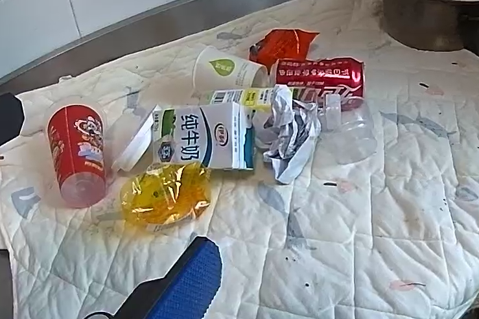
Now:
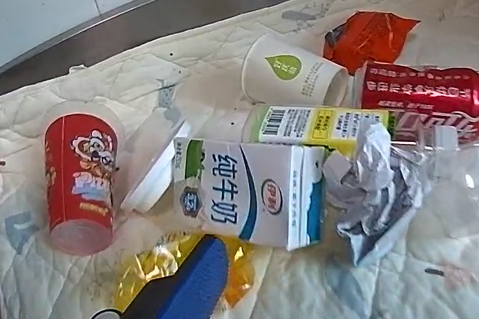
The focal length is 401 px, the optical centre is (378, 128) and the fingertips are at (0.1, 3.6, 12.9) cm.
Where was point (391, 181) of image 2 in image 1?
[293, 119]
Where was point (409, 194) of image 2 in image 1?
[306, 128]
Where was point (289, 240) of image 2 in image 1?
[233, 162]
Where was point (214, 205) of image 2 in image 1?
[182, 150]
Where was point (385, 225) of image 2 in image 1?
[293, 150]
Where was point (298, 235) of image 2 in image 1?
[239, 159]
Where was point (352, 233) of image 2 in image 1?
[273, 157]
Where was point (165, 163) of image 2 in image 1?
[144, 133]
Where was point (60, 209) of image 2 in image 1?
[69, 166]
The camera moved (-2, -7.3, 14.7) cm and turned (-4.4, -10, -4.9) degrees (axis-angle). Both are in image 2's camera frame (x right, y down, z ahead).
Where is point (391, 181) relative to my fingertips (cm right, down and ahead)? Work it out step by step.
Same point in image 1: (293, 119)
Lens distortion: small
With the camera's turn undone = (293, 119) rotated by (4.4, 10, 4.9) degrees = (366, 84)
Disparity in y = 84 - 181 = -97 px
Pixels from centre = 84 - 128 = -44 px
Depth = (focal length · move down - pixels from centre · move ahead) / disparity = (401 · (-7.3) - (-44) · 14.7) / (-97) = (-2927.3 - (-646.8)) / (-97) = -2280.5 / (-97) = 23.5 cm
Right of the camera = (x - centre x) · depth / focal length = (391 - 378) · 23.5 / 401 = 0.8 cm
Down from the camera = (y - centre y) · depth / focal length = (181 - 128) · 23.5 / 401 = 3.1 cm
Offset = (right, down, depth) - fingertips = (0.8, 3.1, 23.5) - (0.1, 3.6, 12.9) = (0.7, -0.5, 10.6) cm
Would closing now pinch that exact spot? no
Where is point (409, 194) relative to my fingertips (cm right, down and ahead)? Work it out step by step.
Same point in image 1: (306, 128)
Lens distortion: small
With the camera's turn undone = (306, 128) rotated by (4.4, 10, 4.9) degrees = (378, 94)
Disparity in y = 94 - 194 = -100 px
Pixels from centre = 94 - 128 = -34 px
Depth = (focal length · move down - pixels from centre · move ahead) / disparity = (401 · (-7.3) - (-34) · 14.7) / (-100) = (-2927.3 - (-499.8)) / (-100) = -2427.5 / (-100) = 24.3 cm
Right of the camera = (x - centre x) · depth / focal length = (409 - 378) · 24.3 / 401 = 1.9 cm
Down from the camera = (y - centre y) · depth / focal length = (194 - 128) · 24.3 / 401 = 4.0 cm
Offset = (right, down, depth) - fingertips = (1.9, 4.0, 24.3) - (0.1, 3.6, 12.9) = (1.8, 0.4, 11.4) cm
Would closing now pinch that exact spot? no
